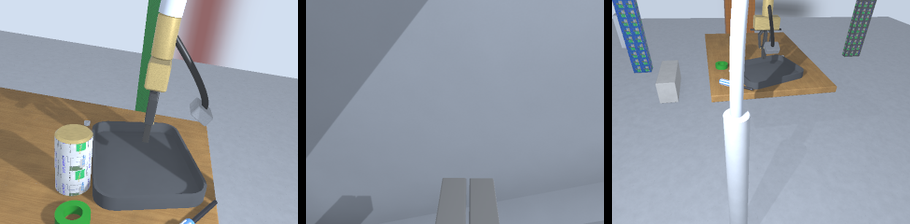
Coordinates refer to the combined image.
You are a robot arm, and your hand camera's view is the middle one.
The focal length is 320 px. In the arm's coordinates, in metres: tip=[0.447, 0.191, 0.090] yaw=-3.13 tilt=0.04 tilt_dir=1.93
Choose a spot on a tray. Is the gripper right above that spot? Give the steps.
Tray: at (465, 72)
Spot straight below the gripper: (467, 81)
Offset right in the picture ≈ -0.001 m
Offset up in the picture ≈ 0.006 m
Picture right, in the arm's axes = (cos(yaw), sin(yaw)) = (cos(-3.13), sin(-3.13)) = (-1.000, -0.012)
Picture up, in the arm's axes = (-sin(yaw), cos(yaw)) = (0.012, -1.000)
Move = offset right · picture right + offset up · picture up = -0.001 · (-1.000, -0.012) + 0.006 · (0.012, -1.000) = (0.001, -0.006) m
New position = tip + move = (0.447, 0.191) + (0.001, -0.006) = (0.448, 0.185) m
Distance to move = √(0.001² + (-0.006)²) = 0.006 m
Lined up (within 0.02 m)? 0.006 < 0.02, so yes
